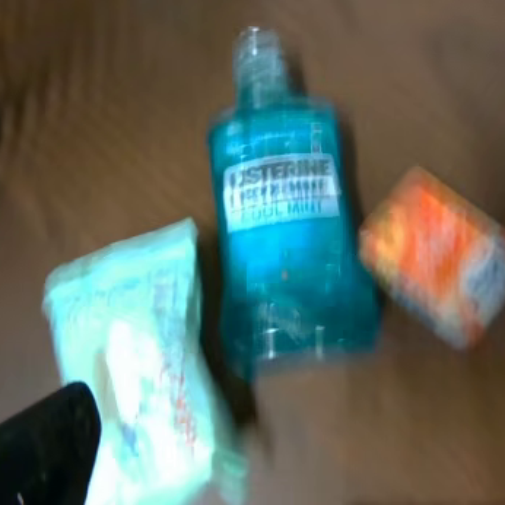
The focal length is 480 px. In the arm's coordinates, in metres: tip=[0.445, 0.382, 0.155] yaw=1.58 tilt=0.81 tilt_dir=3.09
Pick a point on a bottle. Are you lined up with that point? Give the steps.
Bottle: at (301, 314)
Where the gripper would land if lowered vertically: (300, 424)
Gap right in the image: about -0.002 m
Gap up in the image: about 0.049 m
Image right, in the arm's axes = (cos(yaw), sin(yaw)) = (cos(1.58), sin(1.58)) = (-0.009, 1.000)
Image up, in the arm's axes = (-sin(yaw), cos(yaw)) = (-1.000, -0.009)
Move = gap right * image right + gap up * image up = -0.002 * (-0.009, 1.000) + 0.049 * (-1.000, -0.009) = (-0.049, -0.002) m
Goal = tip + move = (0.445, 0.382) + (-0.049, -0.002) = (0.396, 0.380) m
Length of the move = sqrt((-0.049)^2 + (-0.002)^2) = 0.049 m
Lined up (within 0.02 m)? 0.049 >= 0.02, so no
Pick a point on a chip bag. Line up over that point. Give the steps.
Chip bag: at (123, 301)
Where the gripper would land if lowered vertically: (300, 424)
Gap right in the image: about -0.088 m
Gap up in the image: about 0.055 m
Image right, in the arm's axes = (cos(yaw), sin(yaw)) = (cos(1.58), sin(1.58)) = (-0.009, 1.000)
Image up, in the arm's axes = (-sin(yaw), cos(yaw)) = (-1.000, -0.009)
Move = gap right * image right + gap up * image up = -0.088 * (-0.009, 1.000) + 0.055 * (-1.000, -0.009) = (-0.054, -0.088) m
Goal = tip + move = (0.445, 0.382) + (-0.054, -0.088) = (0.391, 0.294) m
Length of the move = sqrt((-0.054)^2 + (-0.088)^2) = 0.103 m
Lined up before moving (within 0.02 m)? 0.103 >= 0.02, so no
